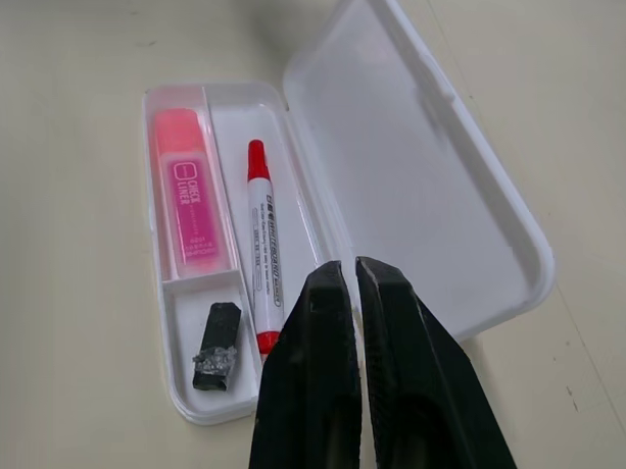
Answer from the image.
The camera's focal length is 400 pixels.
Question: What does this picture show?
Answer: An open white pencil case on a pale surface holds a pink highlighter, a white marker with a red cap and a small dark block, with black gripper fingers in front.

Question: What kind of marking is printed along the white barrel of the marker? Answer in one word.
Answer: Text

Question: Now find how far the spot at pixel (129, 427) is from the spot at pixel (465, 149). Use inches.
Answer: 7.1 inches

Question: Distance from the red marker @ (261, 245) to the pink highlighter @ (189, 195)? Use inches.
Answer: 1.9 inches

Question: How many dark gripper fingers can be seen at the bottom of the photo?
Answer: Two

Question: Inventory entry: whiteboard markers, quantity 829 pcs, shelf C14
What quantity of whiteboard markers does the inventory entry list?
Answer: 829 pcs

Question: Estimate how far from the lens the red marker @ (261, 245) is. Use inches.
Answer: 8.3 inches

